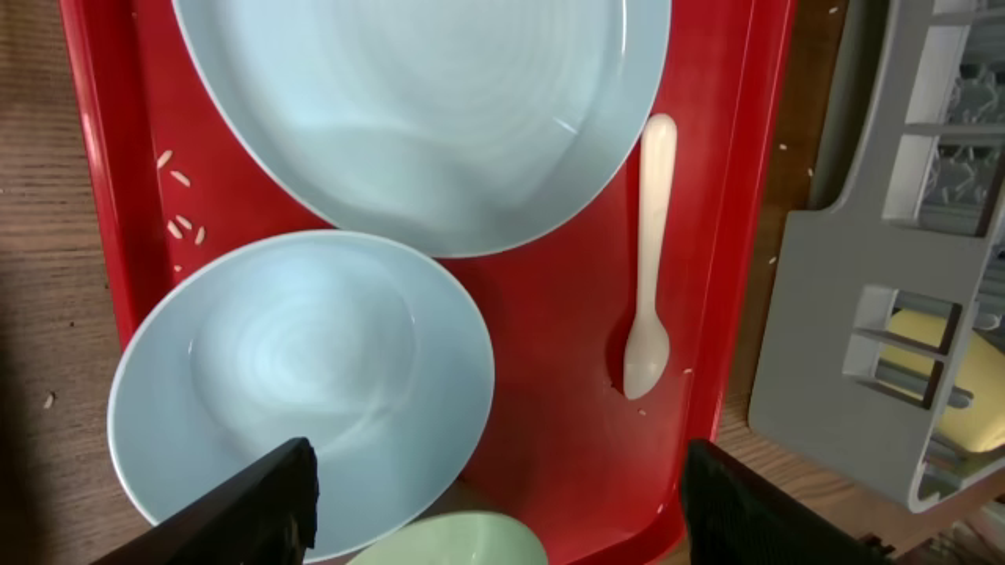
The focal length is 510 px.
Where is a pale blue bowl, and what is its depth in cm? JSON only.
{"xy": [300, 385], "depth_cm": 20.5}
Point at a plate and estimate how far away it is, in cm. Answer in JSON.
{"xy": [426, 110], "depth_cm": 20.0}
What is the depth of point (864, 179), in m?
0.289
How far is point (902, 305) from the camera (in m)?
0.288
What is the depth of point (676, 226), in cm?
28.1
